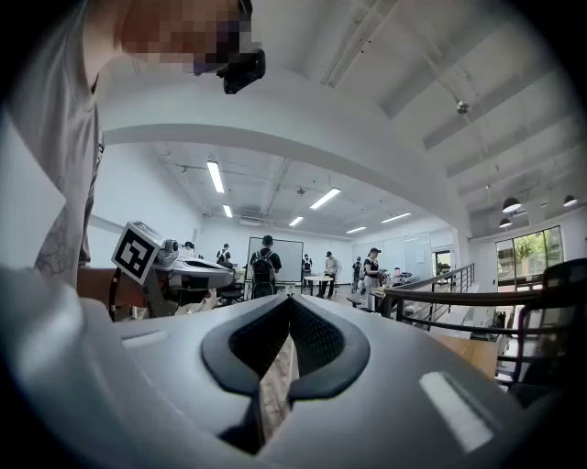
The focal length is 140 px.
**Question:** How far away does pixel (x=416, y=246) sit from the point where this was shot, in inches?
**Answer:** around 170.8 in

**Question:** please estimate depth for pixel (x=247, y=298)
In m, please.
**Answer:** around 2.839 m

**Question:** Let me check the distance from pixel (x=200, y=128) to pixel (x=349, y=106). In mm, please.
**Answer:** around 1858 mm

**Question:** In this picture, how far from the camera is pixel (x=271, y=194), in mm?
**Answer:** around 4678 mm

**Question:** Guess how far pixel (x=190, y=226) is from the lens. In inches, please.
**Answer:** around 193.7 in

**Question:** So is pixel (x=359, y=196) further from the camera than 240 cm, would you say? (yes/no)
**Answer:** yes

